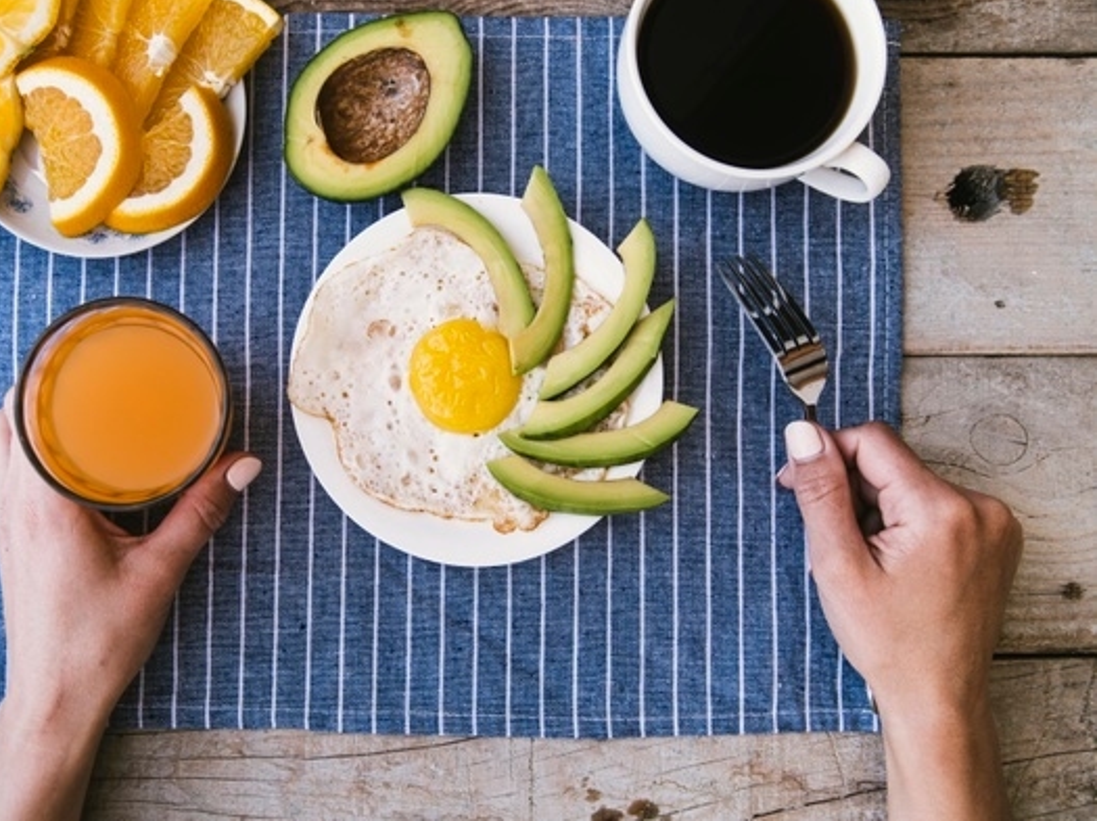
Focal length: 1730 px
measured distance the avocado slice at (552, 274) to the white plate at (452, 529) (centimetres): 12
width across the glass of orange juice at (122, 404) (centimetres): 9
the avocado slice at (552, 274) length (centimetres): 8
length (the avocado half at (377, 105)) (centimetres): 10
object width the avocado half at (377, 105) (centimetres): 7
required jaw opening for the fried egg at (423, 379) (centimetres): 12
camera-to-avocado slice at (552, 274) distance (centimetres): 75
